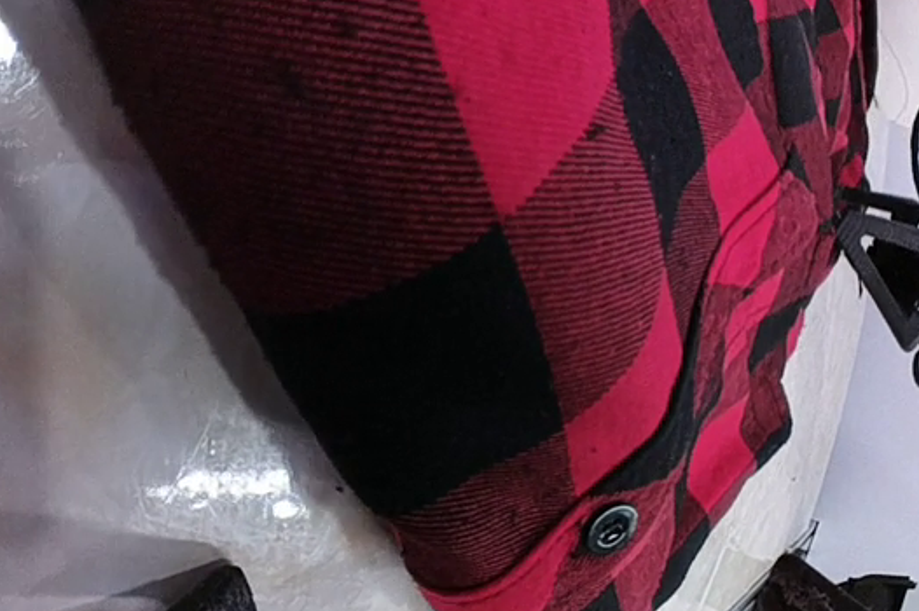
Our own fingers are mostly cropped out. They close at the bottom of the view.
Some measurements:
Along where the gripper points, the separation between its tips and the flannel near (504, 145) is 0.8 cm.
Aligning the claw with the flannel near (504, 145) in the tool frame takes 0.1 cm left and 7.2 cm up.
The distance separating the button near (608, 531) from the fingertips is 2.6 cm.
